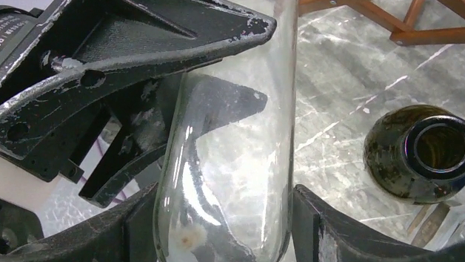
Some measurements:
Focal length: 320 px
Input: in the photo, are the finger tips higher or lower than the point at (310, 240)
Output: Higher.
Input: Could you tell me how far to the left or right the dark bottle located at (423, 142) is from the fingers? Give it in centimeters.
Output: Right by 8.7 cm.
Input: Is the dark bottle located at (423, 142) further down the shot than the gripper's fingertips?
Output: No.
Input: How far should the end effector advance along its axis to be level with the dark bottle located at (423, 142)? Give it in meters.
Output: Roughly 0.012 m.
